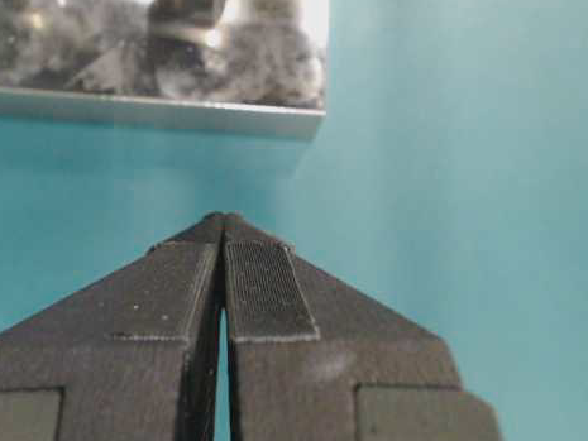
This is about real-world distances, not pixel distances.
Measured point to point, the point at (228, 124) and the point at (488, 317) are 11.6 cm apart.
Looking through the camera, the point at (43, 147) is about 28.8 cm away.
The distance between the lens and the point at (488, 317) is 29.2 cm.
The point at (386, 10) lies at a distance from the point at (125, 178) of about 12.5 cm.
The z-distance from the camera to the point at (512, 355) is 29.0 cm.
